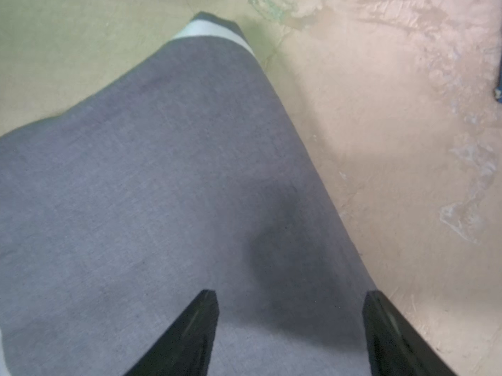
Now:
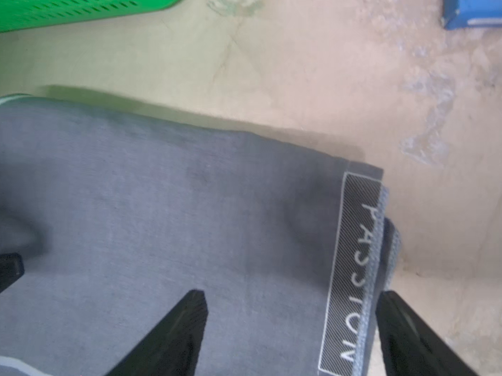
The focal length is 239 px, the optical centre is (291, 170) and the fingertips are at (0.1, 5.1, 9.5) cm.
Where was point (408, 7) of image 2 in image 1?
[466, 69]
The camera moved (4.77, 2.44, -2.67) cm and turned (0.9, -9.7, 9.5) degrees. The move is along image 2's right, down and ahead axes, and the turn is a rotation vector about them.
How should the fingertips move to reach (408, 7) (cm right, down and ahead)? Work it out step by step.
In image 1: (466, 69)
Lens distortion: small
Without the rotation = (466, 69) rotated by (-0.9, 9.7, -9.5) degrees = (512, 24)
Parallax in x = 512 - 408 = 104 px
Pixels from centre = 512 - 291 = 221 px
Depth = (focal length * move right - pixels from centre * move ahead) / parallax = (239 * 4.77 - 221 * (-2.67)) / 104 = (1140.03 - (-590.07)) / 104 = 1730.1 / 104 = 16.6 cm
Right of the camera: about 8.2 cm
Down from the camera: about -10.6 cm
From the fingertips = (right, down, depth) - fingertips = (8.2, -10.6, 16.6) - (0.1, 5.1, 9.5) = (8.1, -15.7, 7.1) cm
Would the fingertips close on that exact spot? no
